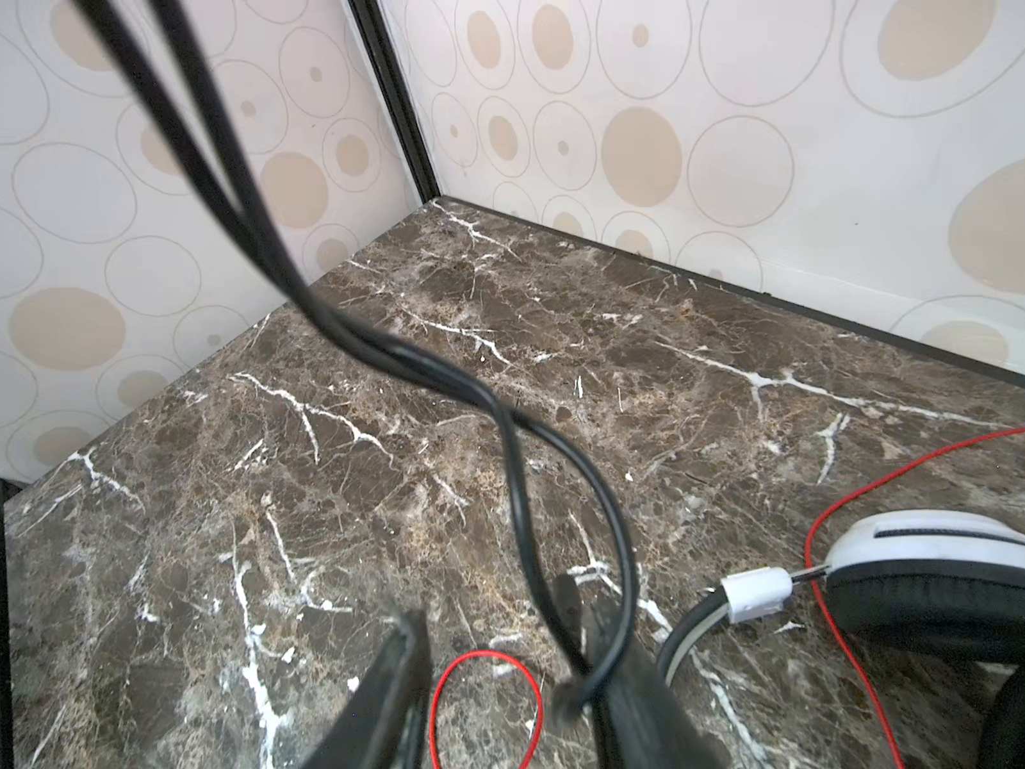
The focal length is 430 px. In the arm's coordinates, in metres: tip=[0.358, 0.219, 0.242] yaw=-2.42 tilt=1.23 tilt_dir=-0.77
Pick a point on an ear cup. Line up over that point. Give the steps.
Ear cup: at (953, 610)
Going straight down, the gripper lands at: (586, 746)
Offset right in the picture ~ 0.175 m
Offset up in the picture ~ 0.032 m
Picture right, in the arm's axes = (cos(yaw), sin(yaw)) = (cos(-2.42), sin(-2.42)) = (-0.751, -0.661)
Picture up, in the arm's axes = (-sin(yaw), cos(yaw)) = (0.661, -0.751)
Move = offset right * picture right + offset up * picture up = 0.175 * (-0.751, -0.661) + 0.032 * (0.661, -0.751) = (-0.110, -0.140) m
Goal = tip + move = (0.358, 0.219) + (-0.110, -0.140) = (0.248, 0.079) m
Length of the move = sqrt((-0.110)**2 + (-0.140)**2) = 0.178 m
Already lined up (within 0.02 m)? 0.178 >= 0.02, so no
